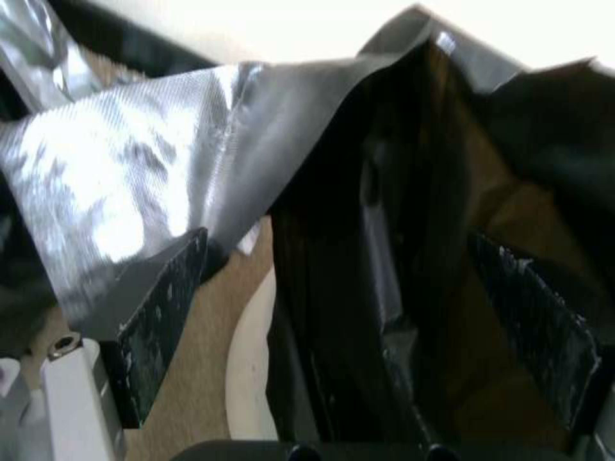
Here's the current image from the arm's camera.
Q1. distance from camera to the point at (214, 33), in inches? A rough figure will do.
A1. 14 inches.

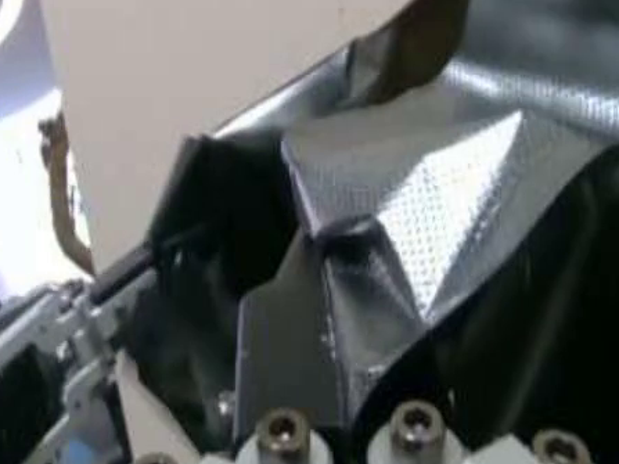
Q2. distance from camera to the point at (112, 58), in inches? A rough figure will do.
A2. 27 inches.

